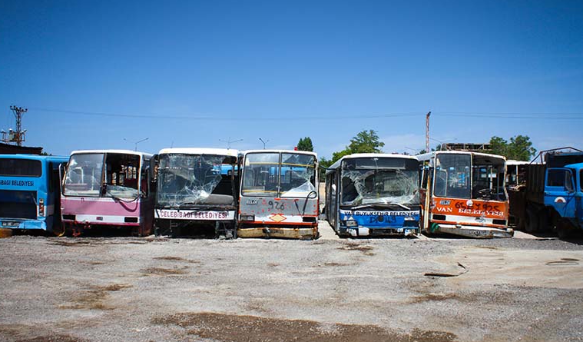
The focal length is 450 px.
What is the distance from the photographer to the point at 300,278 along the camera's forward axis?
8.37 metres

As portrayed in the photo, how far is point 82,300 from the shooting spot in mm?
6730

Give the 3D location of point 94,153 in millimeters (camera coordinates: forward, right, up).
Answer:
(13721, -5978, 532)

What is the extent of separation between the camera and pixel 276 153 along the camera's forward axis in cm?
1390

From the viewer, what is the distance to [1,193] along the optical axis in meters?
13.5

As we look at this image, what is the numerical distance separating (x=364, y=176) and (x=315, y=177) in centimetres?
156

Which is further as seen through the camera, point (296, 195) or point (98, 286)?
point (296, 195)

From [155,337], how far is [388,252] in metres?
7.56

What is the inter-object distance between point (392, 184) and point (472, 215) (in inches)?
107

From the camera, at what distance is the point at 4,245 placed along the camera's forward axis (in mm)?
11713

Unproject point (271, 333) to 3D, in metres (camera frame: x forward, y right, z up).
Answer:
(5.38, -0.24, -1.95)

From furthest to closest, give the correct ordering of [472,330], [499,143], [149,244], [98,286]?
[499,143] → [149,244] → [98,286] → [472,330]

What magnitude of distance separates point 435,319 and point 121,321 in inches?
160

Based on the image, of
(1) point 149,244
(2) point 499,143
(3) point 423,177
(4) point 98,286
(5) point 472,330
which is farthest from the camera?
(2) point 499,143

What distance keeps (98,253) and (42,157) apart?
4653 millimetres

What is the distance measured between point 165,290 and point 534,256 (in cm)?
877

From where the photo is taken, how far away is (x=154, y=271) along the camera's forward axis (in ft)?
29.0

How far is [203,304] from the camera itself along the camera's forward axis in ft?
21.5

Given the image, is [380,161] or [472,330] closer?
[472,330]

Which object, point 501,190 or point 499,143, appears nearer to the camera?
point 501,190

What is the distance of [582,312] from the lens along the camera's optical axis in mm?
6175

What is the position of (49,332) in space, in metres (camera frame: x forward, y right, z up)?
(5.32, -2.86, -1.91)

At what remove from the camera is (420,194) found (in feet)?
50.5
